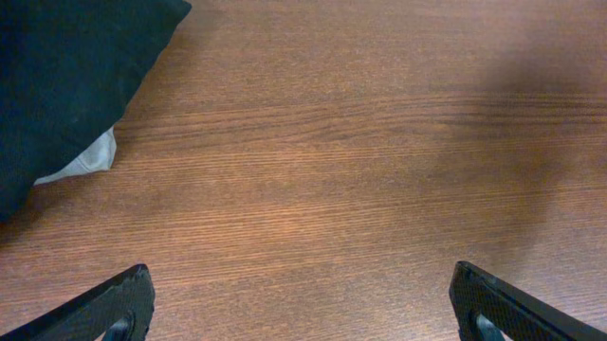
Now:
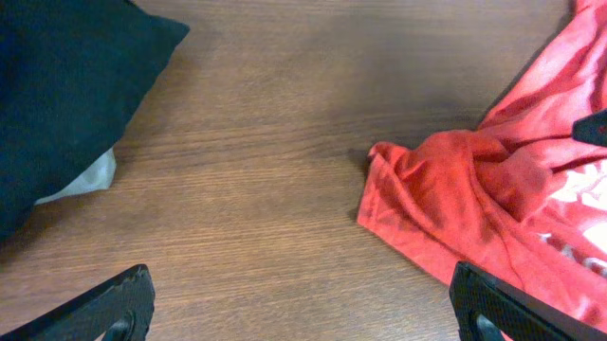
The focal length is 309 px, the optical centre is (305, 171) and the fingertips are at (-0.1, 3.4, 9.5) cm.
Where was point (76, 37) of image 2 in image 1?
[75, 10]
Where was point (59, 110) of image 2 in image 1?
[57, 86]
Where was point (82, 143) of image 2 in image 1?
[82, 122]
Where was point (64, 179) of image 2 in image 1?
[62, 159]
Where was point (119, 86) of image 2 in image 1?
[120, 63]
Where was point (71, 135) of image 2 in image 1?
[70, 113]
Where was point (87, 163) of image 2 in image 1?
[87, 142]
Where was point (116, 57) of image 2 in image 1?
[116, 32]
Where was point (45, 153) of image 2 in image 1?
[42, 131]
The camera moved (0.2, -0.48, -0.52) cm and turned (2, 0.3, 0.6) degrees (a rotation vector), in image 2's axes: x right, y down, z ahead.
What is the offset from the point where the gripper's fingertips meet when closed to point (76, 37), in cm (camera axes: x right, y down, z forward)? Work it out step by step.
Match in image 1: (75, 10)
Lens distortion: small
Corrected for the turn = (75, 10) rotated by (-2, -0.3, -0.6) degrees = (75, 25)
Shift in y = 25 - 37 = -12 px
Pixels from centre = 25 - 171 = -146 px
Depth = (focal length * move down - pixels from centre * move ahead) / shift = (309 * (-0.48) - (-146) * (-0.52)) / (-12) = (-148.32 - 75.92) / (-12) = -224.24 / (-12) = 18.7 cm
Right of the camera ~ -14.1 cm
Down from the camera ~ -8.2 cm
Offset = (right, down, depth) - fingertips = (-14.1, -8.2, 18.7) - (-0.1, 3.4, 9.5) = (-14.0, -11.6, 9.2) cm
If I closed now, would that point be between the fingertips? no
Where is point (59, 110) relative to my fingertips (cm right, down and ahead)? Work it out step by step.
Match in image 1: (57, 86)
Lens distortion: small
Corrected for the turn = (57, 86) rotated by (-2, -0.3, -0.6) degrees = (56, 100)
Shift in y = 100 - 110 = -10 px
Pixels from centre = 100 - 171 = -71 px
Depth = (focal length * move down - pixels from centre * move ahead) / shift = (309 * (-0.48) - (-71) * (-0.52)) / (-10) = (-148.32 - 36.92) / (-10) = -185.24 / (-10) = 18.5 cm
Right of the camera ~ -14.9 cm
Down from the camera ~ -3.7 cm
Offset = (right, down, depth) - fingertips = (-14.9, -3.7, 18.5) - (-0.1, 3.4, 9.5) = (-14.8, -7.1, 9.0) cm
If I closed now, would that point be between the fingertips? no
